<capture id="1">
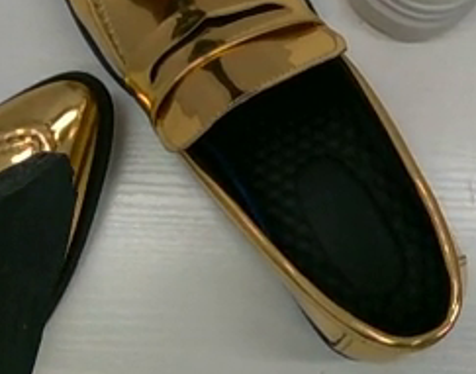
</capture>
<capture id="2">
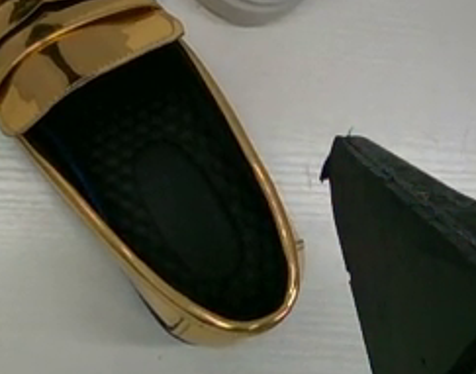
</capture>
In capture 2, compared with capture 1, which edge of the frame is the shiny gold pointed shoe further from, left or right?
right
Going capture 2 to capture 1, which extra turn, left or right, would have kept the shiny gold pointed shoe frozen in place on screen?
right
